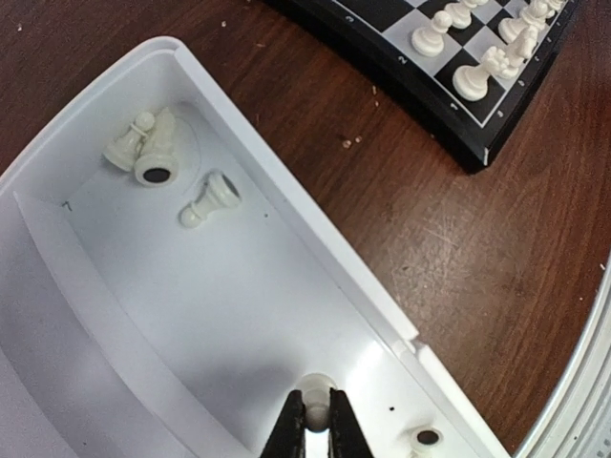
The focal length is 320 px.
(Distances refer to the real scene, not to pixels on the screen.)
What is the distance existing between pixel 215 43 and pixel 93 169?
0.272ft

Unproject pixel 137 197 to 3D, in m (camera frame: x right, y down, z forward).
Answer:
(-0.074, -0.017, 0.120)

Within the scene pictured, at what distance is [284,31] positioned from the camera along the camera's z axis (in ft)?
0.453

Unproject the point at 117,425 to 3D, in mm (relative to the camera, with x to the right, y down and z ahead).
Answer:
(-89, 85, 111)

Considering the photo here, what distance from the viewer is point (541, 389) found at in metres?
0.142

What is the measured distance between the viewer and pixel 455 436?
0.129m

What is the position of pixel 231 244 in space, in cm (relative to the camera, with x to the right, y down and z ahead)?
(-3.2, 0.2, 12.4)

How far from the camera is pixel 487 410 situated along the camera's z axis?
13.7 centimetres

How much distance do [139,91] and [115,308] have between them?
3.39 inches

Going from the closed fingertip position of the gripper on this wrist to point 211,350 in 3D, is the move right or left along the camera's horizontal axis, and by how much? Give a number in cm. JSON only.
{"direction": "left", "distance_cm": 4.2}

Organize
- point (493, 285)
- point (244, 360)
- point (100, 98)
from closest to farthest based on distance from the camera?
point (100, 98) < point (244, 360) < point (493, 285)

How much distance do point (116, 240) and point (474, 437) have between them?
0.168 metres

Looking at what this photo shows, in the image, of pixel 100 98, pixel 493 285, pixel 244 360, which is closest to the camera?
pixel 100 98

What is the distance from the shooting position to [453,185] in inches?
5.60

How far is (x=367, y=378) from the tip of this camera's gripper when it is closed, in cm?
4.0

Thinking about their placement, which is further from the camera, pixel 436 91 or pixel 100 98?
pixel 436 91

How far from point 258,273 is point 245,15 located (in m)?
0.130

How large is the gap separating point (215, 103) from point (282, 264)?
6.6 cm

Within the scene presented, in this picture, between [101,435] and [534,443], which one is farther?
[534,443]

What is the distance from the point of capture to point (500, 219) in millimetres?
145

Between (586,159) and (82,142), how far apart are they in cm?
28.1

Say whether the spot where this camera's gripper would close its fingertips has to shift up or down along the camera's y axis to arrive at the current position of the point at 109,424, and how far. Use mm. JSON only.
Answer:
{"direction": "down", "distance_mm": 32}

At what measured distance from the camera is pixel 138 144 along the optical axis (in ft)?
0.370

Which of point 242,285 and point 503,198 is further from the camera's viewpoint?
point 503,198

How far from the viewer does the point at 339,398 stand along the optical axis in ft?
0.280

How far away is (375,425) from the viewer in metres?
0.125

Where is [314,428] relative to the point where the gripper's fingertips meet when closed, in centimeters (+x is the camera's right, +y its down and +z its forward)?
(-0.1, 0.1, -1.3)
